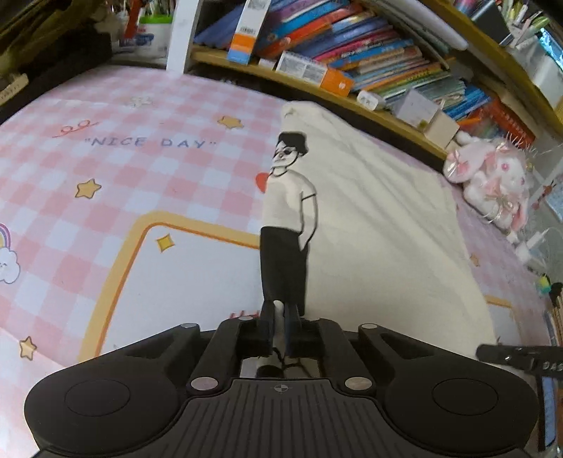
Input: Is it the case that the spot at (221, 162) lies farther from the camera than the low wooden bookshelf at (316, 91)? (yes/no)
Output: no
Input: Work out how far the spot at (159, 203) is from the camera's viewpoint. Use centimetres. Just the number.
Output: 20
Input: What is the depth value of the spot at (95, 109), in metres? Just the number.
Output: 0.25
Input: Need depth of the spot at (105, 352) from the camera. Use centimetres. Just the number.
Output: 12
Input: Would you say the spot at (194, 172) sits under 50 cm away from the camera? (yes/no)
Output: yes
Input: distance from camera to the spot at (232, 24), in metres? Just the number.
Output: 0.38
